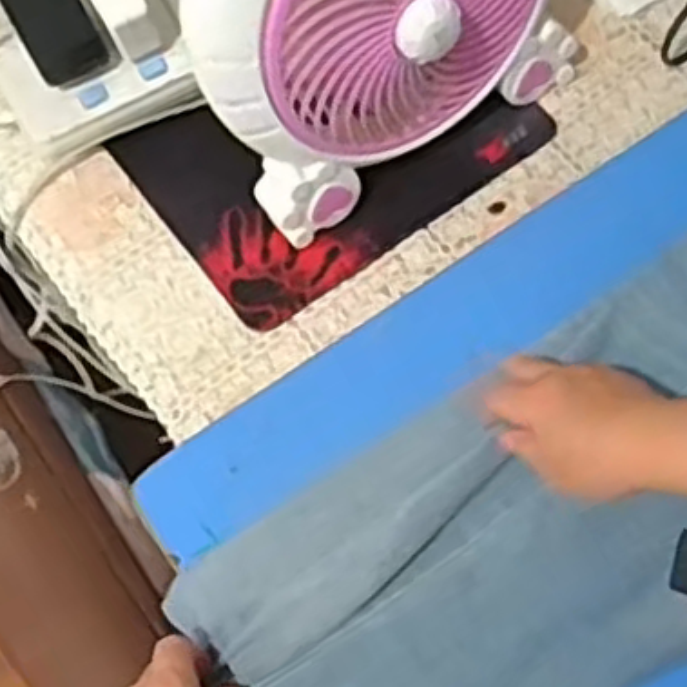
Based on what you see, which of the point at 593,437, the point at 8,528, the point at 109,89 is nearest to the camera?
the point at 593,437

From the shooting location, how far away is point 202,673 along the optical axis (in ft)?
1.85

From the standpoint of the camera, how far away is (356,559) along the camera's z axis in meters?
0.57

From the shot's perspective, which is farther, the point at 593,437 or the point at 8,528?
the point at 8,528

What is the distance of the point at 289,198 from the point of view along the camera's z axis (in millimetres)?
674

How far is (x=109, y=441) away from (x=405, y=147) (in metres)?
0.57

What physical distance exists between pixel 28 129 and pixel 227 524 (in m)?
0.29

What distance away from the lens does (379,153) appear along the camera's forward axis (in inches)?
26.83

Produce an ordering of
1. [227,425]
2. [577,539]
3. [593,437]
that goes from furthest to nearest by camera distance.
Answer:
[227,425] → [577,539] → [593,437]

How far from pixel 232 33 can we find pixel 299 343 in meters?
0.19

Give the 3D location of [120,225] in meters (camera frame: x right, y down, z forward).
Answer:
(-0.140, -0.073, 0.724)

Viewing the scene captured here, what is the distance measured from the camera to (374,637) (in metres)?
0.56

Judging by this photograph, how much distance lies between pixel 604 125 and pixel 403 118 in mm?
145

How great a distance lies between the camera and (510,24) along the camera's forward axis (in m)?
0.65

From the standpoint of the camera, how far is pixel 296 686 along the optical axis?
0.56 metres

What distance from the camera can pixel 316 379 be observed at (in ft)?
2.21

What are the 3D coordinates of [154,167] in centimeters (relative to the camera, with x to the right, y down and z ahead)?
(-12.1, -11.4, 74.7)

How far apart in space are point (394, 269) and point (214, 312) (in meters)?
0.12

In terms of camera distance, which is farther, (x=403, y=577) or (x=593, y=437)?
(x=403, y=577)

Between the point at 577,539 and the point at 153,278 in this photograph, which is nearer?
the point at 577,539

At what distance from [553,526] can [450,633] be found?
0.08 metres

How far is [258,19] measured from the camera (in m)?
0.56

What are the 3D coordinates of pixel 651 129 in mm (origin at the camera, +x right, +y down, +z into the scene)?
(209, -145, 713)
